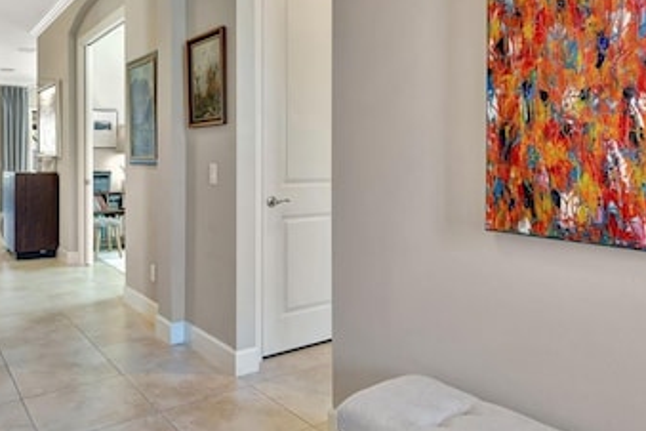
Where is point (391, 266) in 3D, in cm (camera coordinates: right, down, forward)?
(23, 17, 200)

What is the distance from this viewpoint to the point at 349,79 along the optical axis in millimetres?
2079

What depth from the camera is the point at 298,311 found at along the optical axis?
131 inches

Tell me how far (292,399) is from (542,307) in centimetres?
147

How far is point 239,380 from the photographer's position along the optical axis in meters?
2.90

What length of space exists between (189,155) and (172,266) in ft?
2.22

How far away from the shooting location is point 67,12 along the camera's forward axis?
5363 millimetres

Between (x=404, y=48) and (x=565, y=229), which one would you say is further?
(x=404, y=48)

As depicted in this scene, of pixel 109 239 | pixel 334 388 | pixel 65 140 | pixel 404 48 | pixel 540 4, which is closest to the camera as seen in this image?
pixel 540 4

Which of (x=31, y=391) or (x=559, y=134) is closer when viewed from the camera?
(x=559, y=134)

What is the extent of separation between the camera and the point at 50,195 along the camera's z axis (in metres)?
5.90

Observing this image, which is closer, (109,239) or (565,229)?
(565,229)

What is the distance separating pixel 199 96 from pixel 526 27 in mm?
2011

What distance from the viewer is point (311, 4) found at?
311 cm

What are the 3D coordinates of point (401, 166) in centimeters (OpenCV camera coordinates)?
(26, -17, 192)

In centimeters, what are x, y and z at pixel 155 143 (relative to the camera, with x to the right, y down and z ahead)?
(-116, -49, 366)

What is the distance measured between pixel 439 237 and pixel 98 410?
175cm

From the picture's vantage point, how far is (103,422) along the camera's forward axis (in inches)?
94.2

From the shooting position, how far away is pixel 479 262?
5.70 ft

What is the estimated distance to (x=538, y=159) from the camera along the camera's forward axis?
1521mm

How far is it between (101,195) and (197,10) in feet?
16.0

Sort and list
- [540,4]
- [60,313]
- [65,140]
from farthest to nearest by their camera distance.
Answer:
[65,140] > [60,313] > [540,4]

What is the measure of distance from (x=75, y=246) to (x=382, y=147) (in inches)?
186
